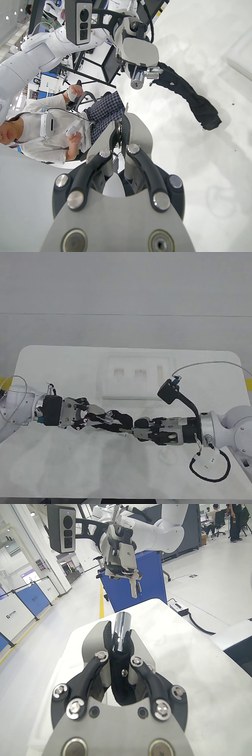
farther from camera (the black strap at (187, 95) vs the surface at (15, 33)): The surface at (15, 33).
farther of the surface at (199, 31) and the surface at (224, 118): The surface at (199, 31).
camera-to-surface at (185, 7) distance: 14 inches.
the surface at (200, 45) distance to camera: 12 inches.
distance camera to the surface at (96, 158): 3 inches.
